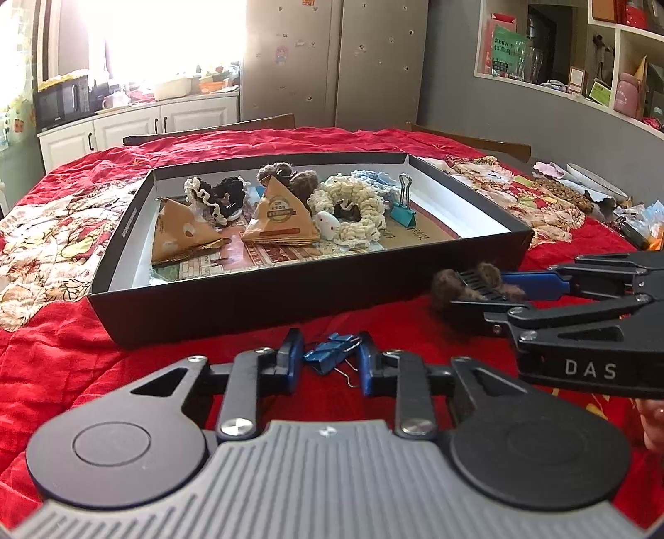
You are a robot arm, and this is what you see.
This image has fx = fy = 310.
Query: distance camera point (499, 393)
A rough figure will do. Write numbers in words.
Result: seventy-five millimetres
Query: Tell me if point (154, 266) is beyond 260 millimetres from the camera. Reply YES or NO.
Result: NO
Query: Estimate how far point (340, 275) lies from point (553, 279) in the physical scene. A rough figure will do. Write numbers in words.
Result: one hundred thirty-five millimetres
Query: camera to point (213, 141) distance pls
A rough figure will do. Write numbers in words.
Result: five hundred ten millimetres
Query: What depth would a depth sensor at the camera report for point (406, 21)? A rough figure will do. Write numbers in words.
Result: one thousand one hundred sixty-one millimetres
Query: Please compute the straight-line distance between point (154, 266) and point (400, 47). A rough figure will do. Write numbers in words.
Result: one thousand five hundred eighty millimetres
